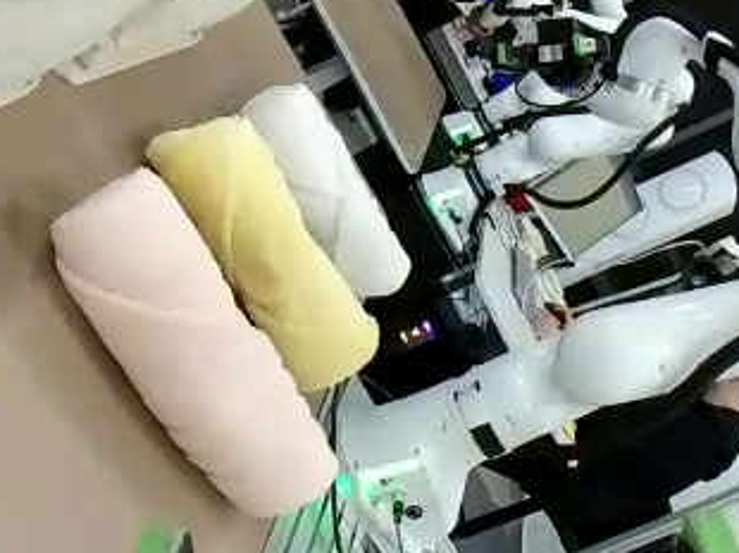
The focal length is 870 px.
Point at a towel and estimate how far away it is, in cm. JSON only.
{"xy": [137, 270], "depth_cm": 43.5}
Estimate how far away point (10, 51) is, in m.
0.341
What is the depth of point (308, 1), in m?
1.992
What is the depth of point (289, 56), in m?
1.046
